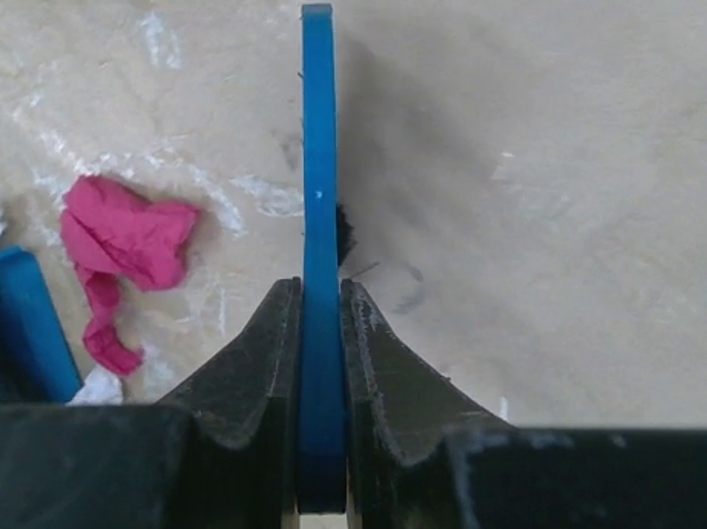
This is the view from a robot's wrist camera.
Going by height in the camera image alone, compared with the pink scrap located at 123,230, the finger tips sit lower.
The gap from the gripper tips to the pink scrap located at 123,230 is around 13.1 cm.
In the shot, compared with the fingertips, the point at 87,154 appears higher.
